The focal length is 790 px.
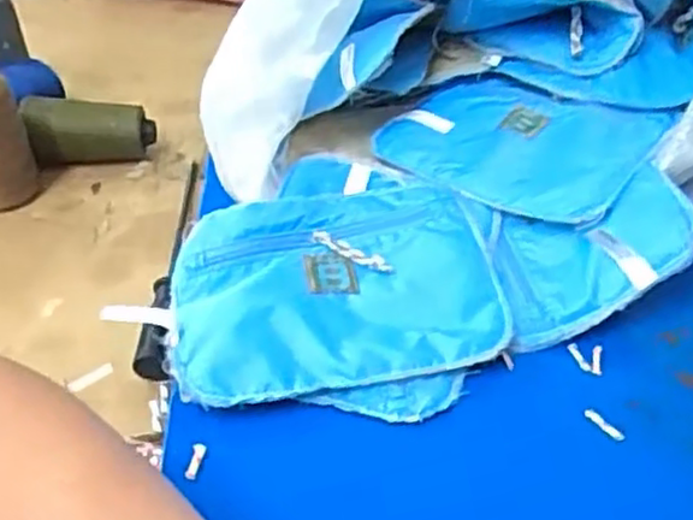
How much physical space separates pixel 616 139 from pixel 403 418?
27.8 cm

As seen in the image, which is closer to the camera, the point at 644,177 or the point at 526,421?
the point at 526,421

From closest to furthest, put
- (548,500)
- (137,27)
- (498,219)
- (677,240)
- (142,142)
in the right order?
(548,500) < (677,240) < (498,219) < (142,142) < (137,27)

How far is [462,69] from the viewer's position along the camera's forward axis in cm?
70.8

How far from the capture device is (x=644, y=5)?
0.67 m

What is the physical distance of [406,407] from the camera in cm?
49.7

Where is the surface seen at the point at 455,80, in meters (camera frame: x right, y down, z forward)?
(0.098, -0.162, 0.706)

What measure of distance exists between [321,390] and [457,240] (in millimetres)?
159

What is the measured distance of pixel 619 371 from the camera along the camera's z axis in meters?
0.52

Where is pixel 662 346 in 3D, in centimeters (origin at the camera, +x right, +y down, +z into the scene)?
(21.6, 5.9, 53.0)

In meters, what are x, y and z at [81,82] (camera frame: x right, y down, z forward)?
(-0.295, -0.198, 0.912)

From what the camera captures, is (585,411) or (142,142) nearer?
(585,411)

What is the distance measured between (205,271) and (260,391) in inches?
4.47

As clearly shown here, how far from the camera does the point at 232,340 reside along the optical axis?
20.22 inches

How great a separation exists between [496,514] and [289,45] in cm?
36.8

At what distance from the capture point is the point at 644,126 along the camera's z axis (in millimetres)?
597

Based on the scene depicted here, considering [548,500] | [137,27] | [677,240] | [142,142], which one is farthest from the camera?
[137,27]

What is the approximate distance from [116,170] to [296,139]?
0.19 metres

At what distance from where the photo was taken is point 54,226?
2.285 ft

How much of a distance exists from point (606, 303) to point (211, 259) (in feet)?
0.90

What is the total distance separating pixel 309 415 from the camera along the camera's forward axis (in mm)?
493

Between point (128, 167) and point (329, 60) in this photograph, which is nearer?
point (329, 60)

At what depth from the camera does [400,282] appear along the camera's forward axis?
557 mm
